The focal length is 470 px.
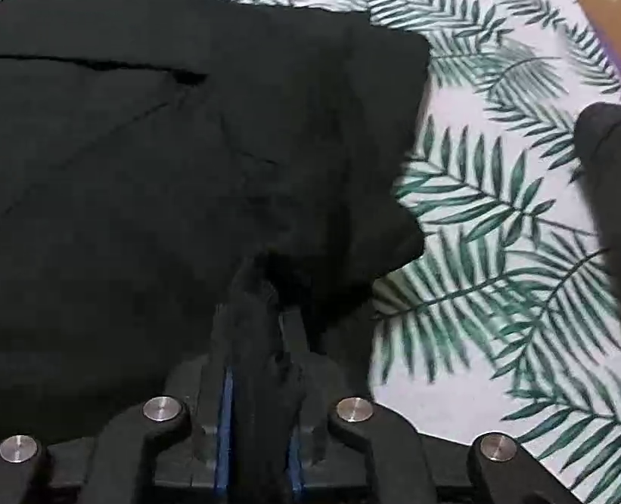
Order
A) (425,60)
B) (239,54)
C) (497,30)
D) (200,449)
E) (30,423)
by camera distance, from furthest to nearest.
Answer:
(497,30)
(425,60)
(239,54)
(30,423)
(200,449)

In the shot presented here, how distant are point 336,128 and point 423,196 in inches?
3.10

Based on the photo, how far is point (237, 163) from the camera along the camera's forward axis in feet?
0.468

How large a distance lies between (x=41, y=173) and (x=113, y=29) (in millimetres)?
88

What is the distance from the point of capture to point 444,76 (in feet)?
0.984

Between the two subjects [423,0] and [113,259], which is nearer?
[113,259]

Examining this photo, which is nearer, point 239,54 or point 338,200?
point 338,200

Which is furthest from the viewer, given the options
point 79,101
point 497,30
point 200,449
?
point 497,30

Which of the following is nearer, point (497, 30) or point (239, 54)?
point (239, 54)

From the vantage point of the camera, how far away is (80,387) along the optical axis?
0.350 ft

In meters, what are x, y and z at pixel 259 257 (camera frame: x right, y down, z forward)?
(-0.014, 0.001, 0.127)

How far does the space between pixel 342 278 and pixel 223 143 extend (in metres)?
0.057

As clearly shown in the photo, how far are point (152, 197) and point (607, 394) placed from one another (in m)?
0.195

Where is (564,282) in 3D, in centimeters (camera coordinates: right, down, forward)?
(12.6, 1.8, 20.6)

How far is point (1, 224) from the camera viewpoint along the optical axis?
113 millimetres

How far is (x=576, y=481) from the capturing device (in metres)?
0.141

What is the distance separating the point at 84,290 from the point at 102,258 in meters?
0.010

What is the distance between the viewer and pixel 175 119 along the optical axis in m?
0.146

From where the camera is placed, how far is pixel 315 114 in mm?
169

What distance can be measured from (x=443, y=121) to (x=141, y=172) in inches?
7.97

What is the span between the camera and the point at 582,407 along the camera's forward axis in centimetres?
16.2

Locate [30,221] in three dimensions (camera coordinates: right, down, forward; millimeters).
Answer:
(-79, -7, 115)

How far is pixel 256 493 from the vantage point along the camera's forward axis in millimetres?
86
